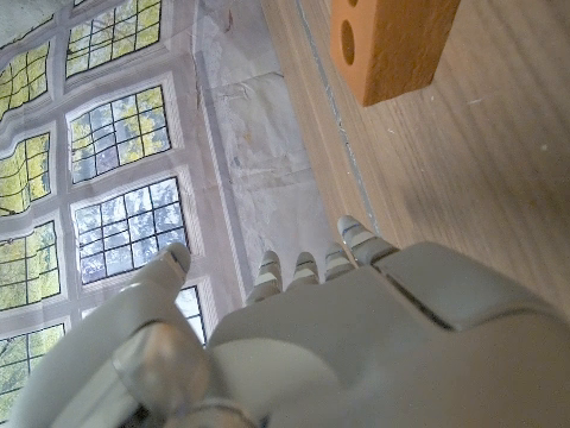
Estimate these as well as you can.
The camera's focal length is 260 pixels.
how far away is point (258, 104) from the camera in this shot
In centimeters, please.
About 63.1 cm
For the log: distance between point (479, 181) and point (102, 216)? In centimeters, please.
About 69.3 cm
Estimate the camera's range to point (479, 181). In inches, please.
About 5.8 in
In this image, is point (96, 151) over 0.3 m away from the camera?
Yep
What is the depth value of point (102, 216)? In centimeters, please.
About 58.6 cm
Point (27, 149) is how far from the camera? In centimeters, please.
About 64.8 cm
